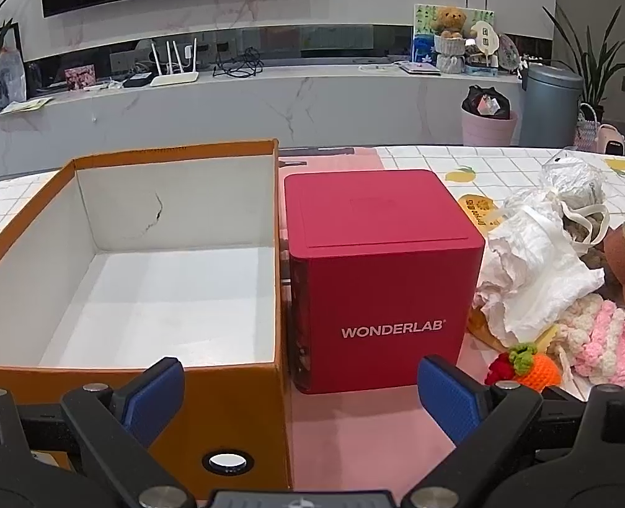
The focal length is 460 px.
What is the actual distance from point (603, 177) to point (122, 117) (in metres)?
1.72

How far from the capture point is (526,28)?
73.26 inches

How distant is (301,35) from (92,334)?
1.82 meters

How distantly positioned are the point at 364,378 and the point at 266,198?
215 millimetres

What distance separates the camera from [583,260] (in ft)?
1.28

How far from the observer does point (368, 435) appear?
0.28m

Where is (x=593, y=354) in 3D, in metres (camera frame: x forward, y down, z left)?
(0.295, 0.075, -0.211)

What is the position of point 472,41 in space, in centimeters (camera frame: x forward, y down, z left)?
(179.2, -92.6, -70.7)

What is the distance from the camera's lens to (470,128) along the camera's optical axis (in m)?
1.54

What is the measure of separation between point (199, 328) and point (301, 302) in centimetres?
13.5

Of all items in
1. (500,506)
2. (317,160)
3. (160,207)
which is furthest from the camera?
(317,160)

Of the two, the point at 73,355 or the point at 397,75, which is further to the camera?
the point at 397,75

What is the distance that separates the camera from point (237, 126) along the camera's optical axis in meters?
1.79

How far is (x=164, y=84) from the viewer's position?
169.6 centimetres

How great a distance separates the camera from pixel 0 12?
5.250ft

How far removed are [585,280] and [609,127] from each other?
159.5cm

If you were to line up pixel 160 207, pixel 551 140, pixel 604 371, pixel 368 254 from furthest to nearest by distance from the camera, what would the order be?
pixel 551 140, pixel 160 207, pixel 604 371, pixel 368 254

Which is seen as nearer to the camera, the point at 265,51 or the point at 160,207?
the point at 160,207

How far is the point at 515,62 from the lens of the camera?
1865mm

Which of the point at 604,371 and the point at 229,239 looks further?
the point at 229,239

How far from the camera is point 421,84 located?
1.75 m

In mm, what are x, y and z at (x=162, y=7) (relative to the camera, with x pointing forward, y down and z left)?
(1722, -1065, 640)

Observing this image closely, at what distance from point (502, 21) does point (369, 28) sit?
64.9 centimetres
